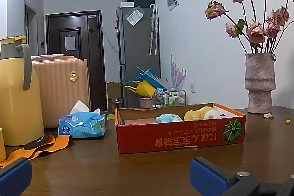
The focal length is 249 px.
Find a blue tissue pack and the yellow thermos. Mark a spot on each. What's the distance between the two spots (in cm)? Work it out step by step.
Blue tissue pack: at (83, 126), depth ≈ 71.4 cm
Yellow thermos: at (16, 93), depth ≈ 65.4 cm
Offset in the image plane ≈ 20.4 cm
Depth offset = 71.4 - 65.4 = 6.0 cm
Straight-line distance = √(offset in the image plane² + depth offset²) = √(20.4² + 6.0²) = 21.3 cm
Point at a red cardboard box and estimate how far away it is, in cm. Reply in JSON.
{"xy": [183, 140], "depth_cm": 57.1}
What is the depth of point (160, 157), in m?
0.538
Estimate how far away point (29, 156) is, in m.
0.566
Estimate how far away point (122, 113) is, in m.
0.795
